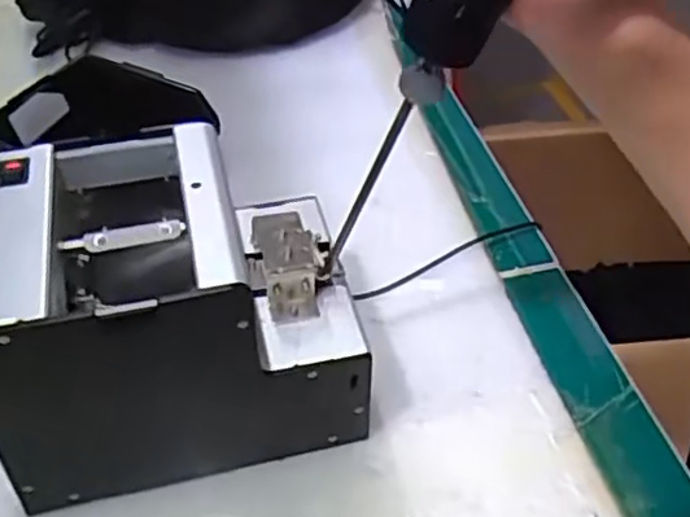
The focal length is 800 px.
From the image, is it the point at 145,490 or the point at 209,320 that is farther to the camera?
the point at 145,490

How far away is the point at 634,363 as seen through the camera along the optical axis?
35.07 inches

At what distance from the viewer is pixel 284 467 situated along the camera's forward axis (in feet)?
1.433

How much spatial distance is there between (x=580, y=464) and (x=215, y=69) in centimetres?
45.1

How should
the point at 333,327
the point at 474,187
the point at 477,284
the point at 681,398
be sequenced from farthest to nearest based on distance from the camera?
1. the point at 681,398
2. the point at 474,187
3. the point at 477,284
4. the point at 333,327

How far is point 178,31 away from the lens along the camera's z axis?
2.359 feet

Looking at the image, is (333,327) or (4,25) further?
(4,25)

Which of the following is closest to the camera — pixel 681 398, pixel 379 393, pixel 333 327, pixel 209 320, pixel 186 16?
pixel 209 320

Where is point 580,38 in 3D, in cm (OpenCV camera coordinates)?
(8.3, -7.8, 27.5)

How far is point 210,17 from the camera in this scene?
0.706 m

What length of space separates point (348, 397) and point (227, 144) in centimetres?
30.5

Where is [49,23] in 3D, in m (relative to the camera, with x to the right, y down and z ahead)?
(-0.281, -0.223, 0.746)

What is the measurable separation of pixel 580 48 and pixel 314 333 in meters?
0.198

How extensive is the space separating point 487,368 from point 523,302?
0.226 ft

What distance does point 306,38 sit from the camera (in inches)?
29.20

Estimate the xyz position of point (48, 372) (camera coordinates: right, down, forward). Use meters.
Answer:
(-0.127, 0.049, 0.347)

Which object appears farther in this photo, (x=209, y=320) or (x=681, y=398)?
(x=681, y=398)

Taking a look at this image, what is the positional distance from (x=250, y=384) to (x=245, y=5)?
0.426 metres

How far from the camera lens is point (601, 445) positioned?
447mm

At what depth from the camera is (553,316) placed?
52.0 centimetres

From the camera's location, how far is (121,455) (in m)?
0.407

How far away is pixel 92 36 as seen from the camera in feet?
2.467

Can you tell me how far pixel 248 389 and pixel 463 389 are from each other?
0.459 ft
